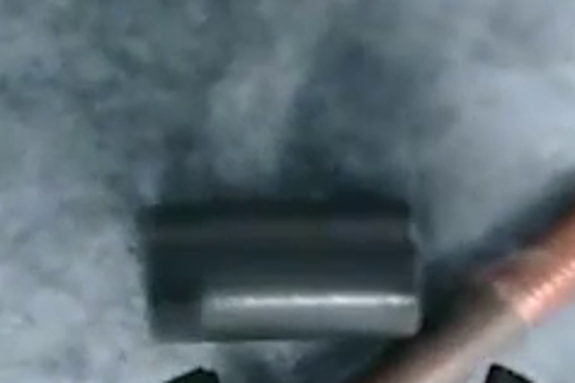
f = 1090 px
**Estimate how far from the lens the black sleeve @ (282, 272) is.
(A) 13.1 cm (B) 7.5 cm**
A

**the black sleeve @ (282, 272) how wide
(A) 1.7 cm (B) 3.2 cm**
A

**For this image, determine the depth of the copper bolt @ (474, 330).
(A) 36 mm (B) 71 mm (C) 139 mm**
C

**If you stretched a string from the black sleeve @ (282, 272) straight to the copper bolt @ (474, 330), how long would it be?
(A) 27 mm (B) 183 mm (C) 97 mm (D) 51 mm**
A

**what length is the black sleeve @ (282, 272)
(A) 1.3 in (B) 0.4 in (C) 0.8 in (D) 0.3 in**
A

